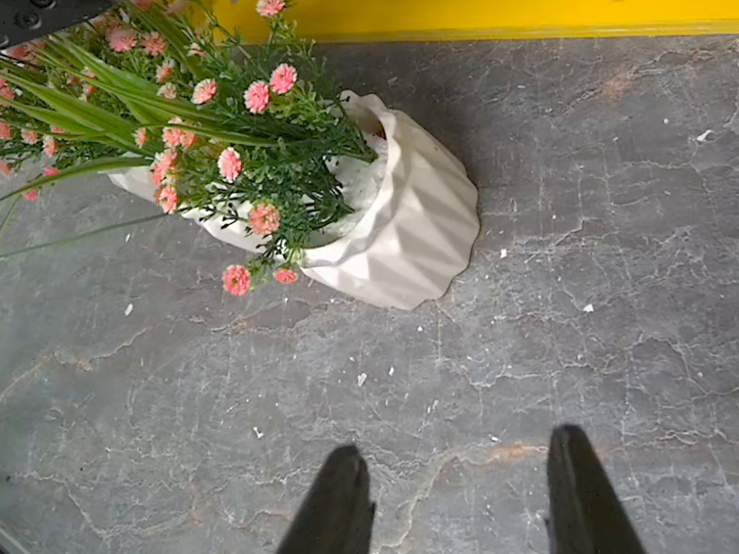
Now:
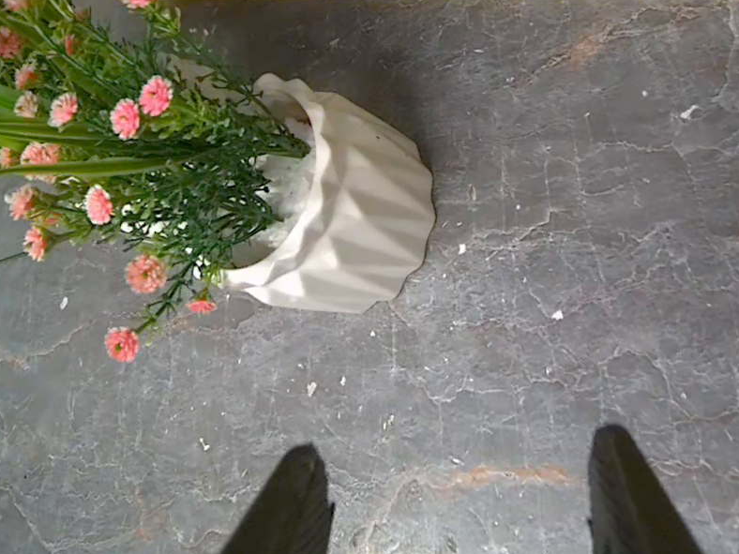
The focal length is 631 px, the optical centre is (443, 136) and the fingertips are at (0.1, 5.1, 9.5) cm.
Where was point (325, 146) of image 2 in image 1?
[396, 147]
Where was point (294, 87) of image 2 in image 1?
[370, 101]
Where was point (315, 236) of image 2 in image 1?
[383, 222]
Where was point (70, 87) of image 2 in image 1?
[206, 79]
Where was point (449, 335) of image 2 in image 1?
[490, 328]
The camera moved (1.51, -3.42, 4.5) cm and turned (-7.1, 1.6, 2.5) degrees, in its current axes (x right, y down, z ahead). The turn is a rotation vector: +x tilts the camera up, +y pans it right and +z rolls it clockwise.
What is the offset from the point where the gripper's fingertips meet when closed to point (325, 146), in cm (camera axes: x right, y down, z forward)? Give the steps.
Match in image 1: (396, 147)
Lens distortion: small
Corrected for the turn = (396, 147) rotated by (7.1, -1.6, -2.5) degrees = (377, 71)
Parallax in y = 71 − 146 = -75 px
Pixels from centre = 71 − 136 = -65 px
Depth = (focal length × move down − pixels from centre × move ahead) ÷ parallax = (631 × (-3.42) − (-65) × 4.5) ÷ (-75) = (-2158.02 − (-292.5)) ÷ (-75) = -1865.52 ÷ (-75) = 24.9 cm
Right of the camera = (x − centre x) × depth ÷ focal length = (325 − 443) × 24.9 ÷ 631 = -4.7 cm
Down from the camera = (y − centre y) × depth ÷ focal length = (146 − 136) × 24.9 ÷ 631 = 0.4 cm
From the fingertips = (right, down, depth) − fingertips = (-4.7, 0.4, 24.9) − (0.1, 5.1, 9.5) = (-4.8, -4.7, 15.4) cm
Between the fingers? no
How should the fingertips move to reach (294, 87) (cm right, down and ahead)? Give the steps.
Match in image 1: (370, 101)
Lens distortion: small
Corrected for the turn = (370, 101) rotated by (7.1, -1.6, -2.5) degrees = (348, 25)
Parallax in y = 25 − 87 = -62 px
Pixels from centre = 25 − 136 = -111 px
Depth = (focal length × move down − pixels from centre × move ahead) ÷ parallax = (631 × (-3.42) − (-111) × 4.5) ÷ (-62) = (-2158.02 − (-499.5)) ÷ (-62) = -1658.52 ÷ (-62) = 26.8 cm
Right of the camera ≈ -6.3 cm
Down from the camera ≈ -1.9 cm
From the fingertips = (right, down, depth) − fingertips = (-6.3, -1.9, 26.8) − (0.1, 5.1, 9.5) = (-6.4, -7.0, 17.3) cm
Between the fingers? no
